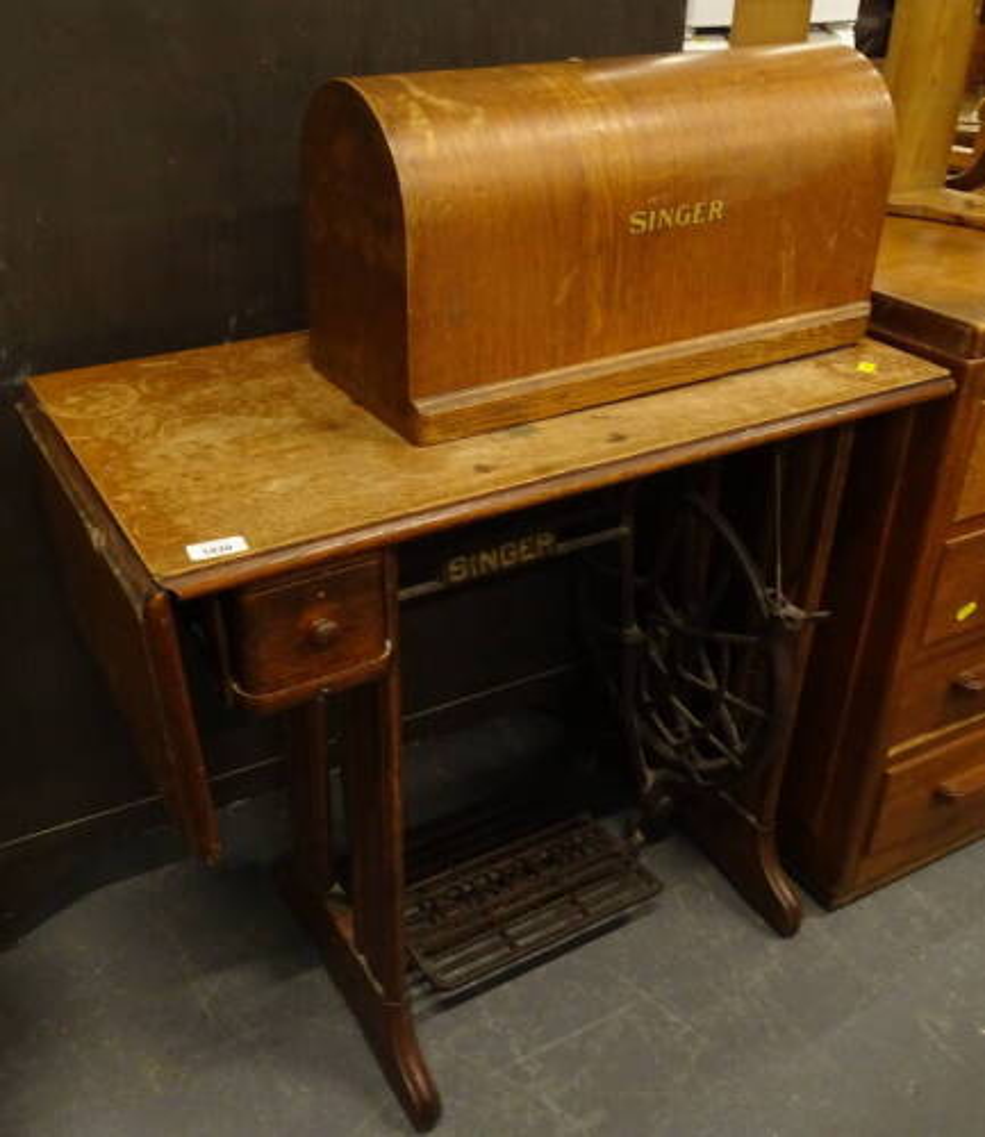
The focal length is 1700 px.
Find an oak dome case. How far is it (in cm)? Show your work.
Pixel: (585, 228)
Opposite edges: (308, 278), (890, 169)
Size in pixels = √((890 − 308)² + (278 − 169)²) = 592 px
Physical size ≈ 50.9 cm
Depth = focal length × physical size / size in pixels = 1700 × 50.9 / 592 = 146.2 cm
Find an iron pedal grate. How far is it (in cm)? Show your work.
Pixel: (522, 901)
Opposite edges: (408, 947), (635, 856)
Size in pixels = √((635 − 408)² + (947 − 856)²) = 245 px
Physical size ≈ 26.6 cm
Depth = focal length × physical size / size in pixels = 1700 × 26.6 / 245 = 184.6 cm
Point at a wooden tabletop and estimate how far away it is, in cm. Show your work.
Pixel: (371, 476)
Opposite edges: (85, 469), (945, 387)
Size in pixels = √((945 − 85)² + (469 − 387)²) = 864 px
Physical size ≈ 73.0 cm
Depth = focal length × physical size / size in pixels = 1700 × 73.0 / 864 = 143.6 cm
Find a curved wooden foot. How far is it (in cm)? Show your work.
Pixel: (745, 860)
Opposite edges: (697, 797), (799, 926)
Size in pixels = √((799 − 697)² + (926 − 797)²) = 164 px
Physical size ≈ 18.4 cm
Depth = focal length × physical size / size in pixels = 1700 × 18.4 / 164 = 190.7 cm
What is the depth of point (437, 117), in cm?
137.8
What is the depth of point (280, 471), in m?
1.40
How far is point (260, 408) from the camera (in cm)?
149.4
